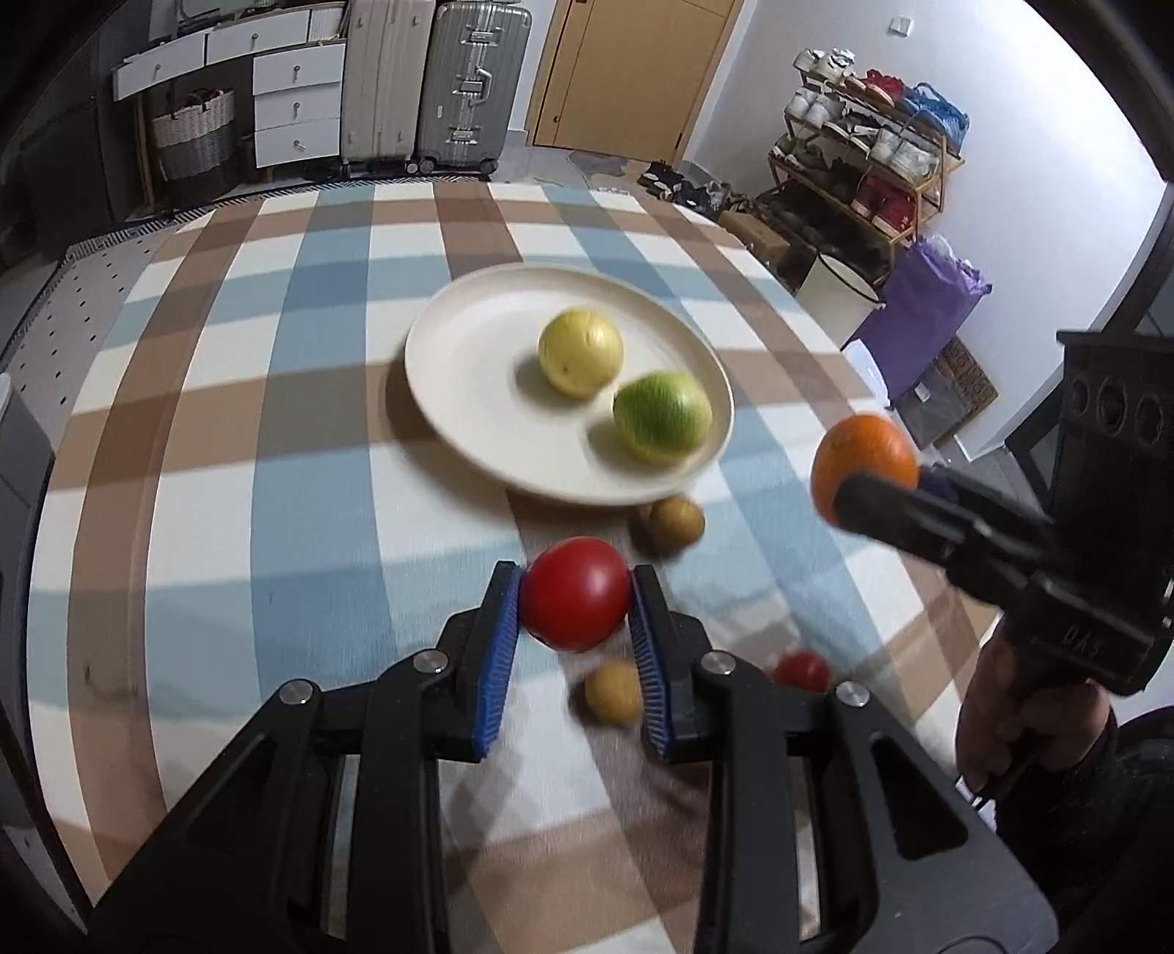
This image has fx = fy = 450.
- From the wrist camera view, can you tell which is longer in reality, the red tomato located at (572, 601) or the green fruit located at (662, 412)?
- The green fruit
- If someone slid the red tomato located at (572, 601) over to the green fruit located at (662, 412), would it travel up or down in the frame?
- Up
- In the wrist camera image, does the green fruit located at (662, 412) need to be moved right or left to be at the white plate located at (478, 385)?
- Left
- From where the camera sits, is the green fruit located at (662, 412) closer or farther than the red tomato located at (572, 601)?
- Farther
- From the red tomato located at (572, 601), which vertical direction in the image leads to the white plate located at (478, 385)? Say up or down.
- Up
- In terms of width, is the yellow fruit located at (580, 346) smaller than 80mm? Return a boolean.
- True
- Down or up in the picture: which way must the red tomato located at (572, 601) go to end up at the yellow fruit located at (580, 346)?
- Up
